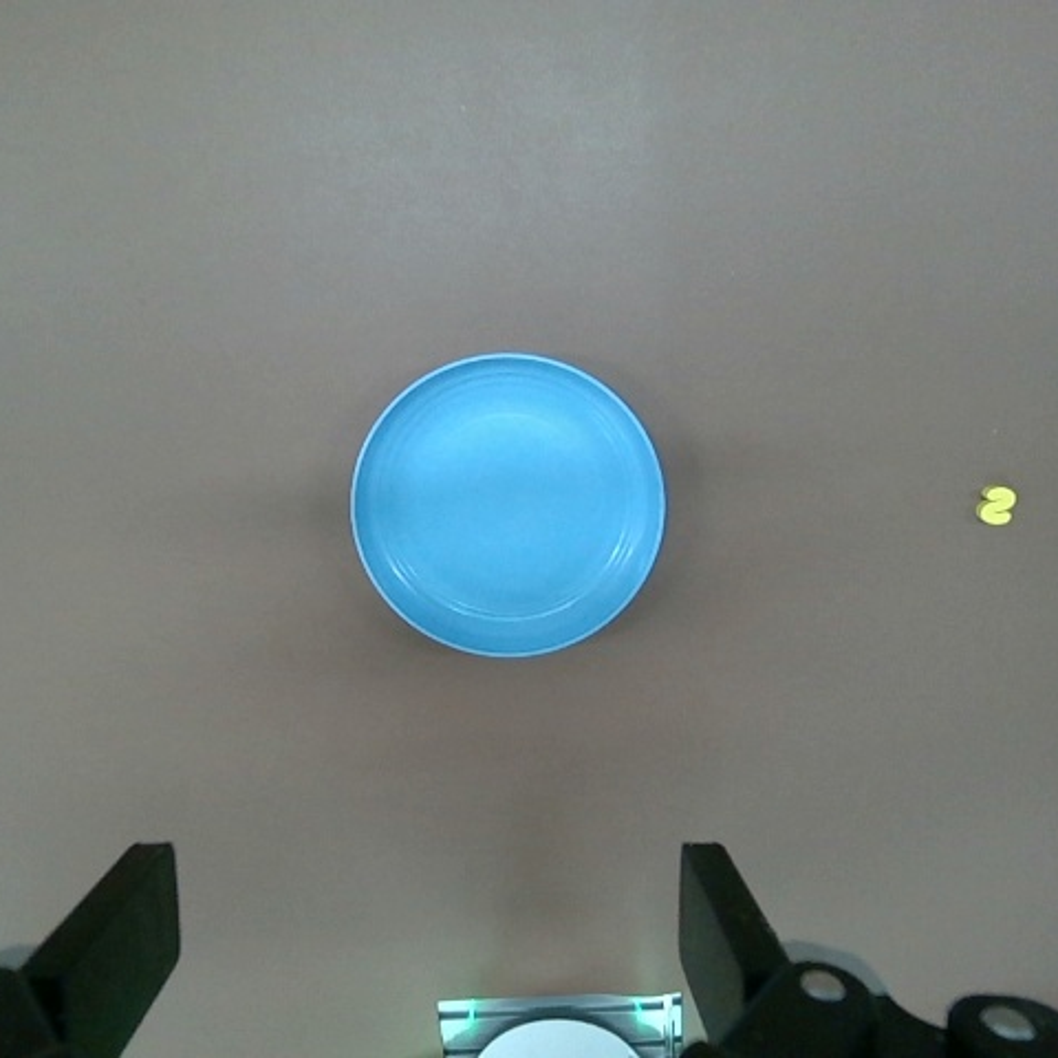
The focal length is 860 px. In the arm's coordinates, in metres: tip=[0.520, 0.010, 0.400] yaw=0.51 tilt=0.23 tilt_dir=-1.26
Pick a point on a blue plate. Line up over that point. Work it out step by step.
Blue plate: at (510, 483)
Spot straight below the gripper: (495, 441)
Gap right in the image: about 0.009 m
Gap up in the image: about -0.027 m
Image right, in the arm's axes = (cos(yaw), sin(yaw)) = (cos(0.51), sin(0.51)) = (0.873, 0.488)
Image up, in the arm's axes = (-sin(yaw), cos(yaw)) = (-0.488, 0.873)
Move = gap right * image right + gap up * image up = 0.009 * (0.873, 0.488) + (-0.027) * (-0.488, 0.873) = (0.021, -0.019) m
Goal = tip + move = (0.520, 0.010) + (0.021, -0.019) = (0.541, -0.009) m
Distance to move = sqrt(0.021^2 + (-0.019)^2) = 0.028 m
Already lined up (within 0.02 m)? 0.028 >= 0.02, so no
